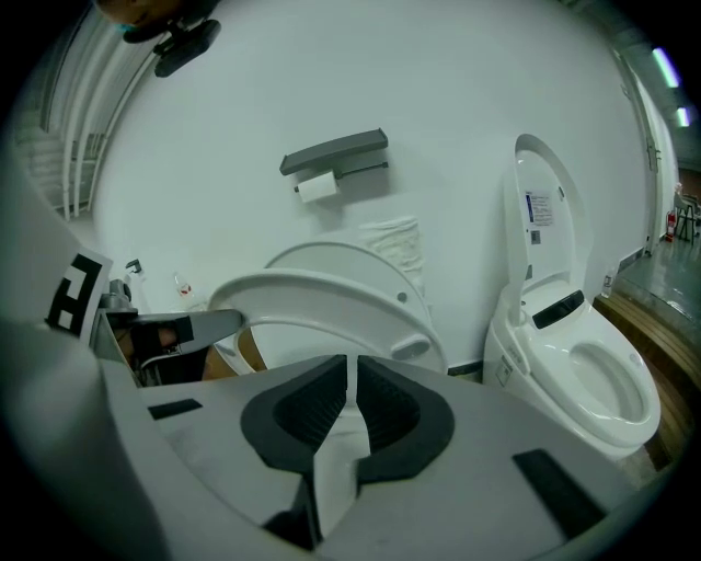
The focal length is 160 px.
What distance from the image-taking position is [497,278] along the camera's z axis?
50.1 cm

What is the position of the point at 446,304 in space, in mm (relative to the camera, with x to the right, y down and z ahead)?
(353, 108, 564)

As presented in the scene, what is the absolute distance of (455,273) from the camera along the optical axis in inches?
20.50

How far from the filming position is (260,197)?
0.50 meters

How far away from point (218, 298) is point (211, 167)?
0.68 metres

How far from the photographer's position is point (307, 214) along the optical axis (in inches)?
20.10

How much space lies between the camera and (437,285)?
54.4 centimetres

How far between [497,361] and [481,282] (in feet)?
0.93

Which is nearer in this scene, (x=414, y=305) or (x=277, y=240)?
(x=414, y=305)

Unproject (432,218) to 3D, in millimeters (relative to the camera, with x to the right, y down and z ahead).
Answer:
(249, -175, 470)

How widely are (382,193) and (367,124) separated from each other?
214 mm

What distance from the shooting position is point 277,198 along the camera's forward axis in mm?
499

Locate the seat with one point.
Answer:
(319, 302)

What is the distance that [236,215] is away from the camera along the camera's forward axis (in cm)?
53.4

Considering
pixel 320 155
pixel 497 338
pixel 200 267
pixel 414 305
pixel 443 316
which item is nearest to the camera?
pixel 414 305

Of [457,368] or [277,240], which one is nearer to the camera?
[277,240]

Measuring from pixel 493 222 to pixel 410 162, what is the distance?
339 mm

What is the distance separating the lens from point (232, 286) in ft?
0.48
